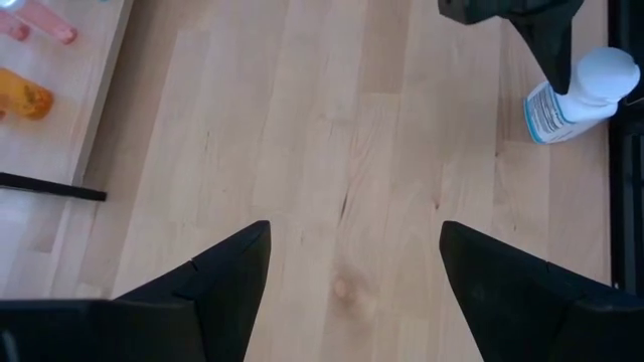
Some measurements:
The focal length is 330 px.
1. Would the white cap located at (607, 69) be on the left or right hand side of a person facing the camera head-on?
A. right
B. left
B
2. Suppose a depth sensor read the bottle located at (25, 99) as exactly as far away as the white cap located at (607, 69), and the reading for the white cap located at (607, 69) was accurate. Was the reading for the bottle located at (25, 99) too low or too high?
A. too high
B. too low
B
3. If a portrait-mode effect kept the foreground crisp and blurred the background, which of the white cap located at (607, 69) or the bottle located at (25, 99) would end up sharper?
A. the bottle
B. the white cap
B
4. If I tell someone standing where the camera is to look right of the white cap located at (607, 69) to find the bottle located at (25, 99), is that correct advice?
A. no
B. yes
A
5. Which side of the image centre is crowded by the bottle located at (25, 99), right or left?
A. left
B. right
A
